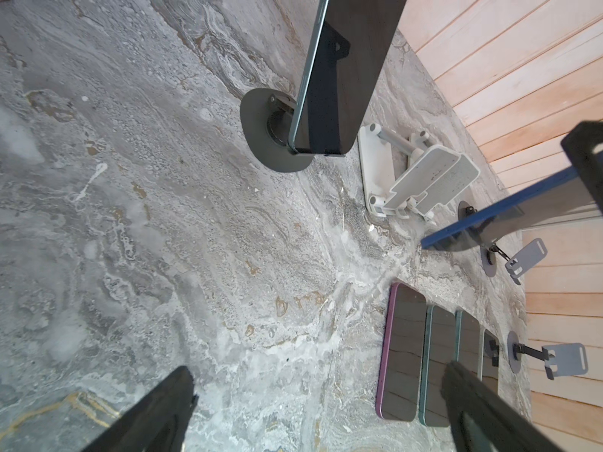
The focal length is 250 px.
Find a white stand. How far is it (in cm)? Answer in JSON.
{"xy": [441, 171], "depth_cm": 30.1}
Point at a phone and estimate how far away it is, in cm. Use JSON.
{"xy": [398, 382], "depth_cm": 30.4}
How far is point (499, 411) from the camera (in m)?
0.068
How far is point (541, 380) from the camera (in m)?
0.641
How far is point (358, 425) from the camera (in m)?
0.265
